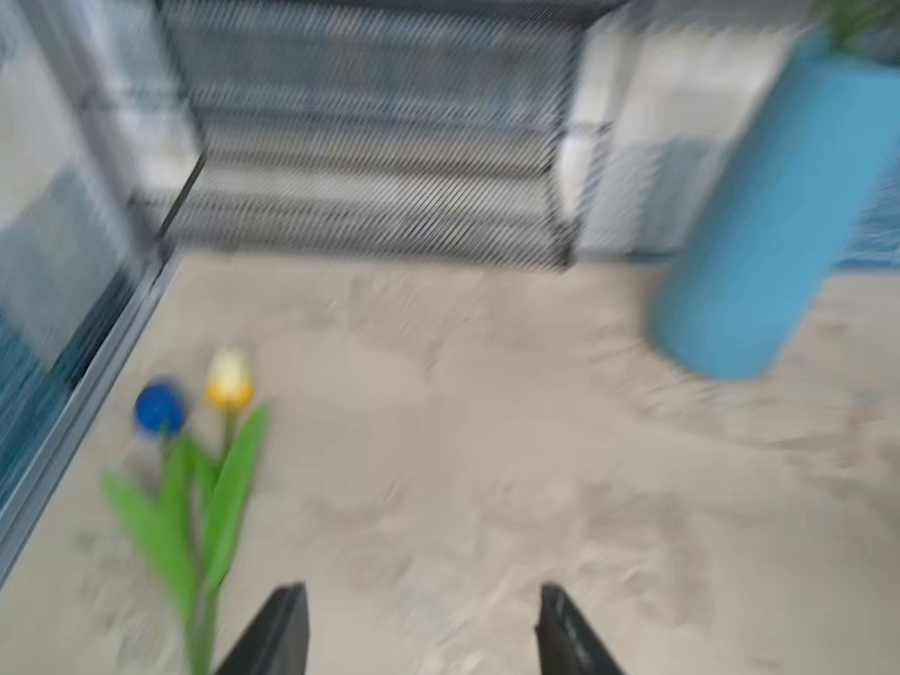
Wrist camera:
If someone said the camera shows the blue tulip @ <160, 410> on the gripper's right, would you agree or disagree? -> disagree
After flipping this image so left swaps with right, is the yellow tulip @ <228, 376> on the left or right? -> right
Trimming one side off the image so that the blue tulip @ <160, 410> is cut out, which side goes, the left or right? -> left
